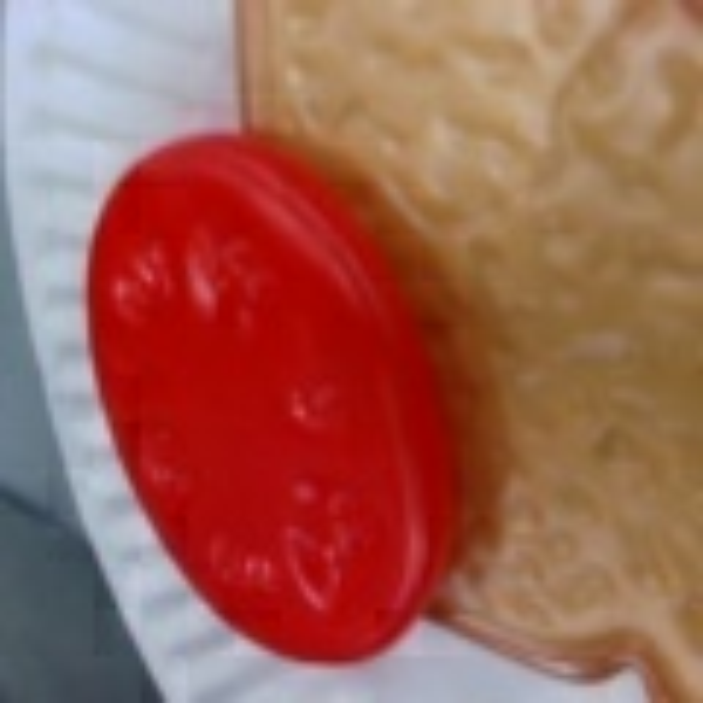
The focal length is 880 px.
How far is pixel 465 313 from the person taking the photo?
0.10 meters

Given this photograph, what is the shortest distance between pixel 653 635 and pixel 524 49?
6.1 centimetres

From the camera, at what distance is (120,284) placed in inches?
4.59

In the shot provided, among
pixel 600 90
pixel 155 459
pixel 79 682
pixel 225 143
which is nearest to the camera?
pixel 600 90

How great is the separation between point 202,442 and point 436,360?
0.04m

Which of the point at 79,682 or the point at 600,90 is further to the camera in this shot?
the point at 79,682

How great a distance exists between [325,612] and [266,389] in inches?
1.13

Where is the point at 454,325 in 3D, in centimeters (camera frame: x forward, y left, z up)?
(9.6, -0.8, 0.6)

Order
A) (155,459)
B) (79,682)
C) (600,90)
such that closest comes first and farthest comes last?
(600,90) < (155,459) < (79,682)

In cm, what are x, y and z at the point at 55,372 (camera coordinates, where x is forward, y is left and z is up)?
(14.5, 5.3, 0.1)

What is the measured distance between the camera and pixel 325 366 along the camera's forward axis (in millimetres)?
99

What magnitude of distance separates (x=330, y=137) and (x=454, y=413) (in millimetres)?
34

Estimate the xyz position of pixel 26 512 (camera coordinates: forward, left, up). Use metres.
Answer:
(0.207, 0.082, -0.031)

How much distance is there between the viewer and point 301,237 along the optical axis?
9.6cm

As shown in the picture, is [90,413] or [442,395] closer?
[442,395]

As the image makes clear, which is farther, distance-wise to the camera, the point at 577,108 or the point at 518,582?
the point at 518,582

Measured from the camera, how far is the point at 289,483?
10.9 cm

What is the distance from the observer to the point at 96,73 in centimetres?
12.1

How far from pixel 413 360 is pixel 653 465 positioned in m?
0.03

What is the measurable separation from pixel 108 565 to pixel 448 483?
0.262 ft

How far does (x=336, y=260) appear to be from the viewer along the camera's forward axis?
9.5 centimetres

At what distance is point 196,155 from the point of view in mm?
102

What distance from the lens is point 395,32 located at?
91 mm
